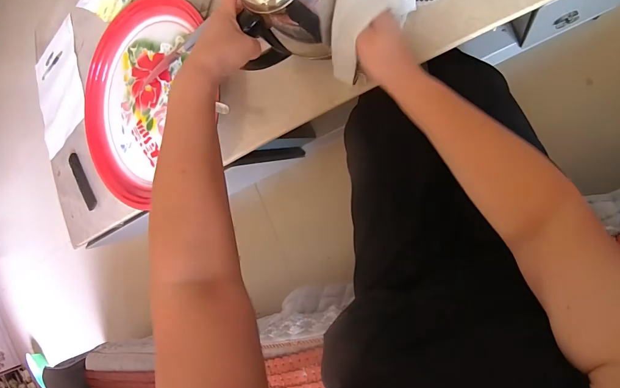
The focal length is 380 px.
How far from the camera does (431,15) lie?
0.42 m

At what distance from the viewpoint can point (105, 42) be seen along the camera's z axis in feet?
2.11

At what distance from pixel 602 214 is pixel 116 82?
929 mm

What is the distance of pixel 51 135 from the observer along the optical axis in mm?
832

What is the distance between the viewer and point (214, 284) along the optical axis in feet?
0.95

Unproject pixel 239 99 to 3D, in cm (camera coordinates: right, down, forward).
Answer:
(-11.6, -15.2, 59.0)

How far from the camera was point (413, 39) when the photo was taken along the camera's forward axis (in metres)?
0.44

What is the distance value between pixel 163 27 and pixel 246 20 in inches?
12.62

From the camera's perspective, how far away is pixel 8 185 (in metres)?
2.08

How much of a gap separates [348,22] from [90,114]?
1.990 ft

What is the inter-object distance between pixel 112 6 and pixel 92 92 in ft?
0.61

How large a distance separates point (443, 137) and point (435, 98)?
0.04 m

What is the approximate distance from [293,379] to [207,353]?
48.3cm

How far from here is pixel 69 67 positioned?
0.77m

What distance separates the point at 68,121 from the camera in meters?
0.79

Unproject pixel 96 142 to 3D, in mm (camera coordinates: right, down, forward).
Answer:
(-453, -97, 696)

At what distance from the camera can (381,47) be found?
358mm

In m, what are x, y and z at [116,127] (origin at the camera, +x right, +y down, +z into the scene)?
(-0.402, -0.127, 0.694)
